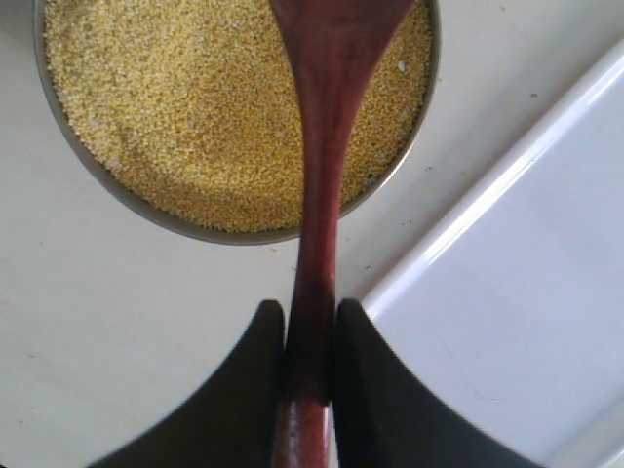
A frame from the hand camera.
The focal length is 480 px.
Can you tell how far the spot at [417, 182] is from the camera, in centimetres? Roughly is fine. 27 centimetres
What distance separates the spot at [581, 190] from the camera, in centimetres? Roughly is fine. 27 centimetres
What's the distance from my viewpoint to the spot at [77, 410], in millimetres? 301 millimetres
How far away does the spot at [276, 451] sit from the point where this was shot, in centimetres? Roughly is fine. 10 centimetres
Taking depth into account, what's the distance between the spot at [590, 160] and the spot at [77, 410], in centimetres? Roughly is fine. 33 centimetres
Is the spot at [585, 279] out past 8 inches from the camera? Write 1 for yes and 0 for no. 1
